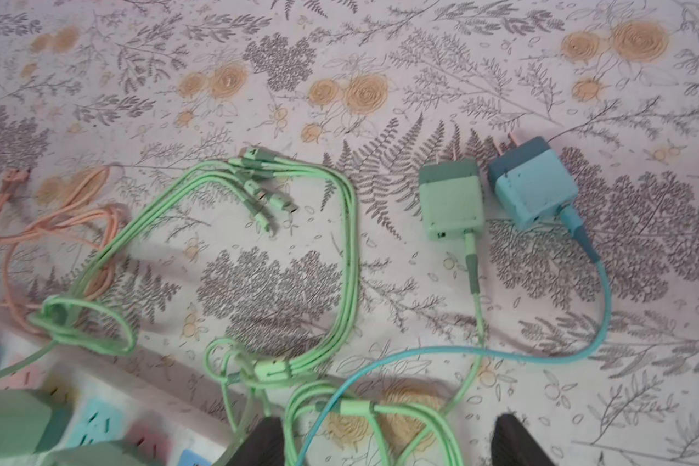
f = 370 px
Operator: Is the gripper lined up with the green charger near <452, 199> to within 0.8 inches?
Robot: no
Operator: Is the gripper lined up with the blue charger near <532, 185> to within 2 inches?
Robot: no
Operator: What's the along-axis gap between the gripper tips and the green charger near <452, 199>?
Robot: 6.4 inches
